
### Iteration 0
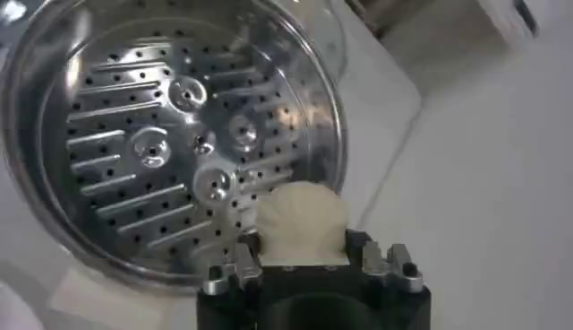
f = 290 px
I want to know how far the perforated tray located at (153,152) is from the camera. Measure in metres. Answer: Estimated at 0.310 metres.
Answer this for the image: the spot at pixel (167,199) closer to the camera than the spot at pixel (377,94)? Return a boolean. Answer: true
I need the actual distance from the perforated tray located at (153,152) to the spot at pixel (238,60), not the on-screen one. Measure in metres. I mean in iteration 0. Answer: 0.157 metres

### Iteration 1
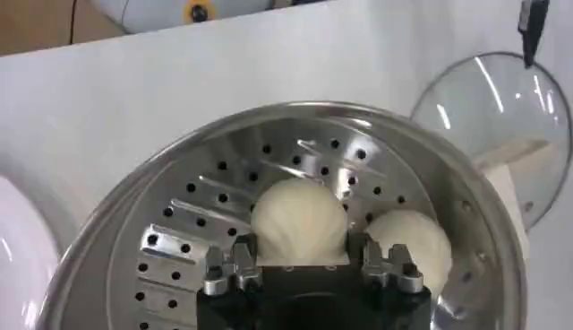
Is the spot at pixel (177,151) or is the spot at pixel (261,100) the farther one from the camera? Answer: Probably the spot at pixel (261,100).
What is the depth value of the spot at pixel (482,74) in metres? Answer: The spot at pixel (482,74) sits about 0.422 metres away.
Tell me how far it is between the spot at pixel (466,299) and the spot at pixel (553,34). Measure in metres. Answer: roughly 0.447 metres
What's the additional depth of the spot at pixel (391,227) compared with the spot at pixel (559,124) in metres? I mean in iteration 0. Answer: 0.150 metres farther.
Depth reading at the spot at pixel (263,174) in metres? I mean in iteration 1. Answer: I'd say 0.228 metres.
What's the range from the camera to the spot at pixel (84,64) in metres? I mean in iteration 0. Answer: About 0.294 metres from the camera.
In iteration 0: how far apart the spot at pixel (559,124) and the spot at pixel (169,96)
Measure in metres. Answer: I'd say 0.450 metres.
